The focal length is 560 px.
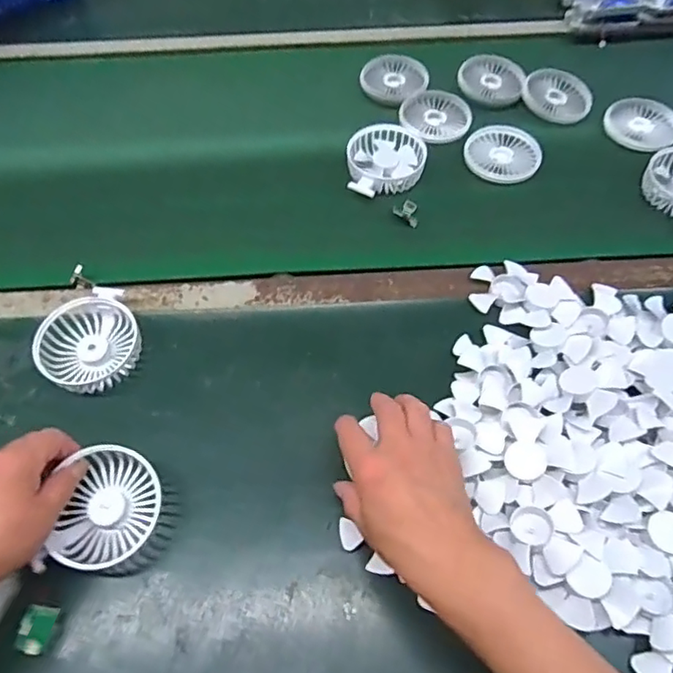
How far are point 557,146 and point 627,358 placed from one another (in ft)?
1.004

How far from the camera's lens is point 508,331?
537 millimetres

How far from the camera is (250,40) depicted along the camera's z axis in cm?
80.4

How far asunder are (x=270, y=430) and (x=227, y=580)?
0.416ft

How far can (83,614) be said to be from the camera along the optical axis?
1.378 feet

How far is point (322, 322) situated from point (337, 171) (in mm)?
201

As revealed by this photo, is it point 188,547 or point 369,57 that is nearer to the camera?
point 188,547

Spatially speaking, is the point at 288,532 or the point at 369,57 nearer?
the point at 288,532

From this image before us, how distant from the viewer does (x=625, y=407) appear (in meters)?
0.474

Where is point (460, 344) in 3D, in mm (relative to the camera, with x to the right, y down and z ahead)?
(116, 8, 529)

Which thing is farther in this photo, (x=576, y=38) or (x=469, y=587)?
(x=576, y=38)

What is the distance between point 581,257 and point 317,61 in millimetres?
437

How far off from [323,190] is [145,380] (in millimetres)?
291

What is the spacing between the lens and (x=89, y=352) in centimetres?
52.0

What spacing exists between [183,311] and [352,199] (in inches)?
9.00

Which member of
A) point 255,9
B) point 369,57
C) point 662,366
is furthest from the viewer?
point 255,9

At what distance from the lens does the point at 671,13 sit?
77.2 cm

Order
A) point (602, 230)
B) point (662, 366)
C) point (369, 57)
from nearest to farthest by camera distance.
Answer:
point (662, 366) → point (602, 230) → point (369, 57)

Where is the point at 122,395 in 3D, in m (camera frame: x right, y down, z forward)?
(-0.197, 0.054, 0.519)

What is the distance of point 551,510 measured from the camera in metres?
0.435

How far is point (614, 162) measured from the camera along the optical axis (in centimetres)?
67.4

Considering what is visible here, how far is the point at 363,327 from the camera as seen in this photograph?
1.799 feet

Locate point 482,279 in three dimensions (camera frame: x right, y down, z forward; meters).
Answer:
(0.147, -0.058, 0.568)
